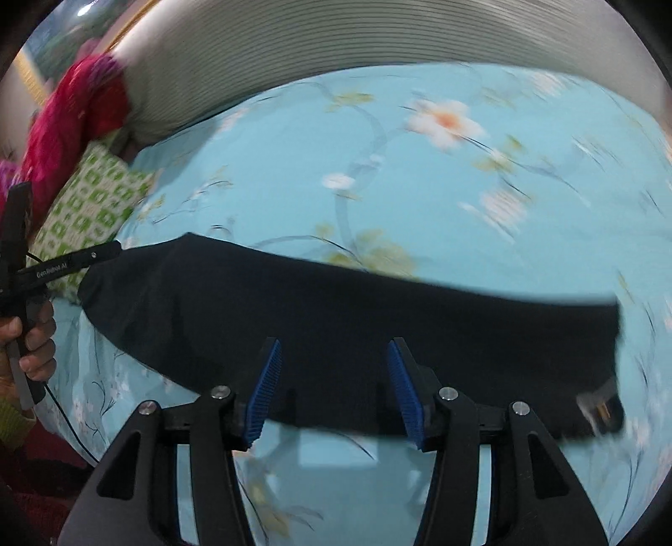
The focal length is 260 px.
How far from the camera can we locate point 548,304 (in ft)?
0.513

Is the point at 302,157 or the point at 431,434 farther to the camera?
the point at 302,157

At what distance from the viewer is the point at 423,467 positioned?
0.134 meters

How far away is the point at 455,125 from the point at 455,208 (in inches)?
6.08

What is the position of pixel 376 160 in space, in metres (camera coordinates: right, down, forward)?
(0.052, -0.142, 0.288)

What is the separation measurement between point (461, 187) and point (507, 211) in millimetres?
56

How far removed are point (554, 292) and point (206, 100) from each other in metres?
0.682

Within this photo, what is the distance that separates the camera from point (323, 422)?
6.53 inches

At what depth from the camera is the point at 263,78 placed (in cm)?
39.0

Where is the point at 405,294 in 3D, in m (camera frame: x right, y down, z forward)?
(0.055, 0.013, 0.193)

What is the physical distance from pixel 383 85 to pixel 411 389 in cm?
42.3

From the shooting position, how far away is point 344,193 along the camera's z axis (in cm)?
27.5

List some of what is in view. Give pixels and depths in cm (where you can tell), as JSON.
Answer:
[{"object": "red cloth", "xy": [80, 109]}, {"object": "pants", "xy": [357, 311], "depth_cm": 19.6}]

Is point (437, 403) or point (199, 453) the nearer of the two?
point (199, 453)

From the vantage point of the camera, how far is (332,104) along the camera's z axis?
33.9cm

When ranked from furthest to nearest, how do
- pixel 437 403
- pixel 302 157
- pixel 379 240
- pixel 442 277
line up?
1. pixel 302 157
2. pixel 379 240
3. pixel 442 277
4. pixel 437 403

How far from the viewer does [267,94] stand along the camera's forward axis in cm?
39.4

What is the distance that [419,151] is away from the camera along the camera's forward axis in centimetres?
27.8
